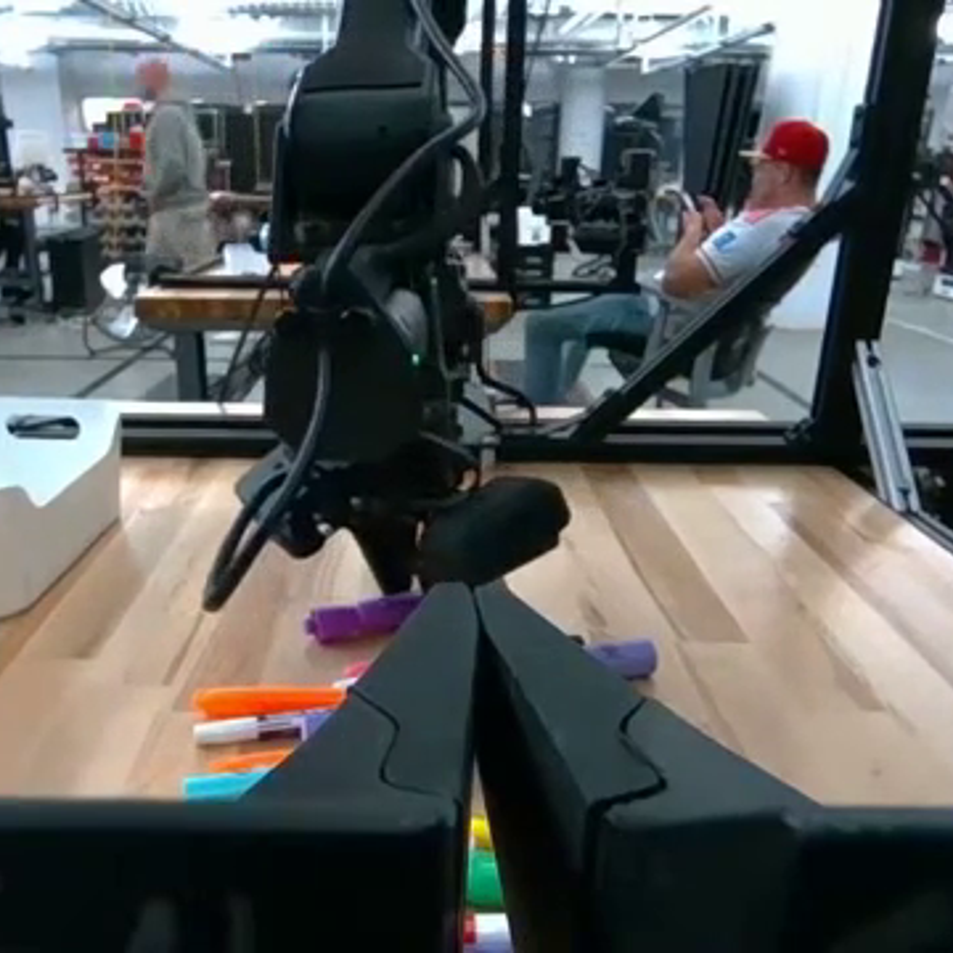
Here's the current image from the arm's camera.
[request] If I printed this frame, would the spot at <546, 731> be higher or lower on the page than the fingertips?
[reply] lower
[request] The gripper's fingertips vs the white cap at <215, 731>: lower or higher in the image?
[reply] higher
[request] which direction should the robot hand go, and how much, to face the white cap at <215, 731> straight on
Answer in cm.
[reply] left: 9.7 cm; down: 18.3 cm
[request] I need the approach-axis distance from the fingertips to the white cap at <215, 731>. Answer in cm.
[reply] about 23.2 cm
